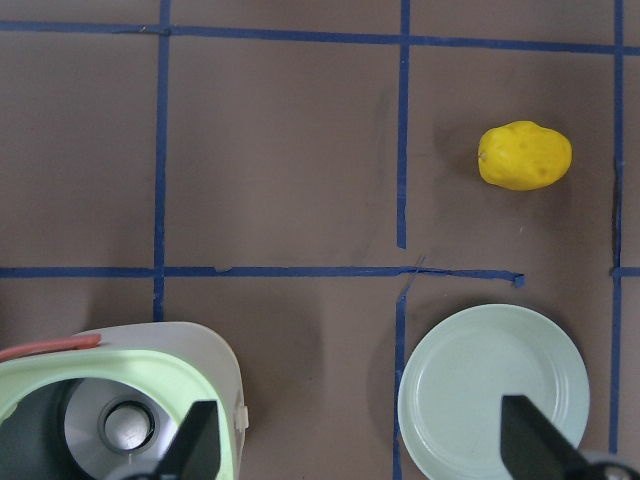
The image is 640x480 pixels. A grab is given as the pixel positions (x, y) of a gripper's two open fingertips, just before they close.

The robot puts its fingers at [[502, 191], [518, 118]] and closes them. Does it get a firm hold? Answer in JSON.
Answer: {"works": true}

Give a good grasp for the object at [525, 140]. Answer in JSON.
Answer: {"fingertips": [[508, 198], [530, 116]]}

